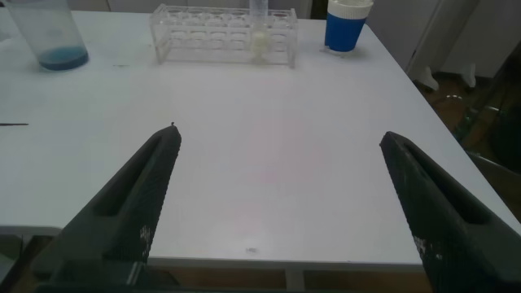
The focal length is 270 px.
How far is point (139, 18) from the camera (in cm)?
59.8
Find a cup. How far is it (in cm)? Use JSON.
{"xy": [348, 11], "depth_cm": 44.6}
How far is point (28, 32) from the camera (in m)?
0.387
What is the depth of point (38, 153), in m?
0.303
